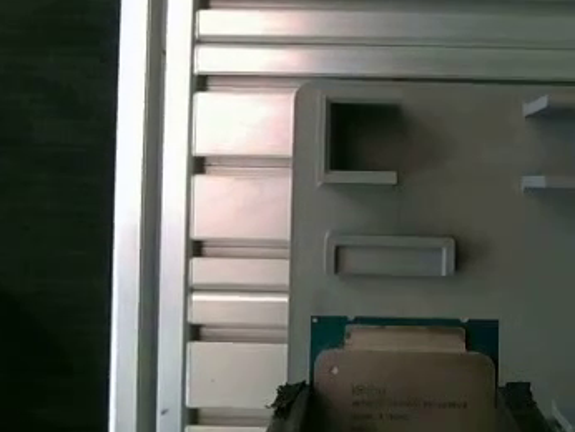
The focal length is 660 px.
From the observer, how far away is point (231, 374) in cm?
32.7

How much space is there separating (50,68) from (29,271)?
36.0 cm

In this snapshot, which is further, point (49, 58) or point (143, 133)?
point (49, 58)

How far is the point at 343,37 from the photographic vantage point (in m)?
0.312

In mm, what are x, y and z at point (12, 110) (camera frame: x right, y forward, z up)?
(-487, 1218, 191)

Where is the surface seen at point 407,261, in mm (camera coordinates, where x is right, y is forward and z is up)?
(54, 296, -20)

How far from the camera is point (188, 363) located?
1.081 feet

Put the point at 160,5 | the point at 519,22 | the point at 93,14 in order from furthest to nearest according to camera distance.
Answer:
1. the point at 93,14
2. the point at 160,5
3. the point at 519,22

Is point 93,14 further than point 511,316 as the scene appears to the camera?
Yes

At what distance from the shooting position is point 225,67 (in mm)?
319

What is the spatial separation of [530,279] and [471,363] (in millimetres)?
163

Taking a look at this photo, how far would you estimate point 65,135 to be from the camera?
120.8 centimetres

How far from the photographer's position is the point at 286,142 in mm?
317

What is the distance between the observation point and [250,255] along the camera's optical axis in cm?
32.5

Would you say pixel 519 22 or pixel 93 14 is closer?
pixel 519 22

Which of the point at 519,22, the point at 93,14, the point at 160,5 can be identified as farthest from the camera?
the point at 93,14

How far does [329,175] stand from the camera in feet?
0.885

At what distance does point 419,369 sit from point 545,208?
0.173 metres

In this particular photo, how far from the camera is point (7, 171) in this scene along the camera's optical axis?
48.10 inches

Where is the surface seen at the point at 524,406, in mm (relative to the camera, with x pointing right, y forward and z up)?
(51, 140, -41)

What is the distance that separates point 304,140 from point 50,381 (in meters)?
1.055

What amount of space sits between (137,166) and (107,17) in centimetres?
95.8

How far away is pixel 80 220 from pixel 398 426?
1.123 metres
